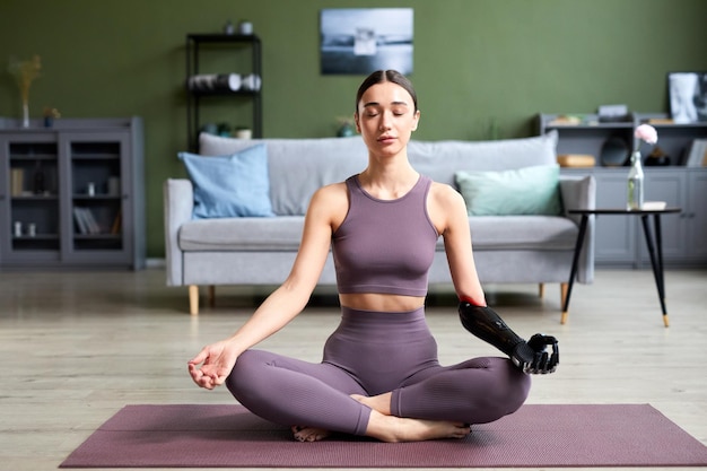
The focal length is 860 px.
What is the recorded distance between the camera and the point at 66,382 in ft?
8.55

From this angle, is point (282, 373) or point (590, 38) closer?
point (282, 373)

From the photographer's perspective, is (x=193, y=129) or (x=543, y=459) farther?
(x=193, y=129)

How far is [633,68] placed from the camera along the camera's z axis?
6.57 meters

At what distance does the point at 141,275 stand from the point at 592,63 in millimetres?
3705

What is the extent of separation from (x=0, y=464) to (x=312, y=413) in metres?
0.64

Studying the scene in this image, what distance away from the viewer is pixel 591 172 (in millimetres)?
6121

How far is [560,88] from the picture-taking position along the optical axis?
6602mm

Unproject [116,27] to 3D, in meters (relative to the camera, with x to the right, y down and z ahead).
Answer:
(-1.83, -1.61, 6.68)

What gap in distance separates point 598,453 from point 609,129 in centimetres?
515

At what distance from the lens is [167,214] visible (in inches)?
163

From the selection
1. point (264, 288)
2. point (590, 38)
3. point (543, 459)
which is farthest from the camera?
point (590, 38)

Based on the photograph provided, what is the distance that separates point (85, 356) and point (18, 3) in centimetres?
459

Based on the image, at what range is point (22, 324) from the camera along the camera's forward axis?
3.80 meters

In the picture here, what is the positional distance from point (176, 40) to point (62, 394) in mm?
4676

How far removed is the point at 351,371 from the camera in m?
1.97

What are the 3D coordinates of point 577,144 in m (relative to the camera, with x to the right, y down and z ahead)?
(1.71, -0.70, 6.59)

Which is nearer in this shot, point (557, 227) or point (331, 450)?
point (331, 450)

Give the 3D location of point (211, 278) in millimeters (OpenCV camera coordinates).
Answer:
(-671, 203, 4094)

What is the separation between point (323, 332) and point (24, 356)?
1144mm

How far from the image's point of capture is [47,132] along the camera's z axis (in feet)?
21.0

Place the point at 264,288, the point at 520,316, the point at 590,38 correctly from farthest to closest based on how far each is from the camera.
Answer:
the point at 590,38 > the point at 264,288 > the point at 520,316

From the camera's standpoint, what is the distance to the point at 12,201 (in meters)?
6.57
